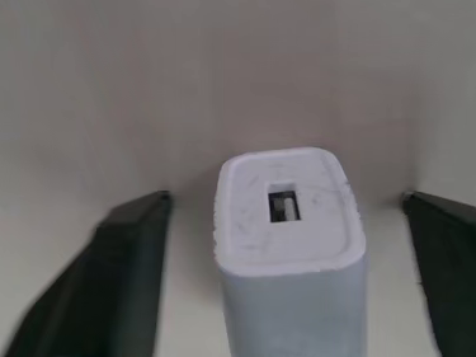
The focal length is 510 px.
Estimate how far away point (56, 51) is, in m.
0.086
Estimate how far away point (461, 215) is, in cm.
8.5
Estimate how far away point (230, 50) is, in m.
0.086
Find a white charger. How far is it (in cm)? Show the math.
Location: (291, 239)
Opposite edges: (225, 312), (364, 304)
Apparent size = √((364 - 225)² + (312 - 304)²) = 139 px
Physical size ≈ 2.3 cm
Distance from the camera = focal length · physical size / apparent size = 510 · 2.3 / 139 = 8.4 cm
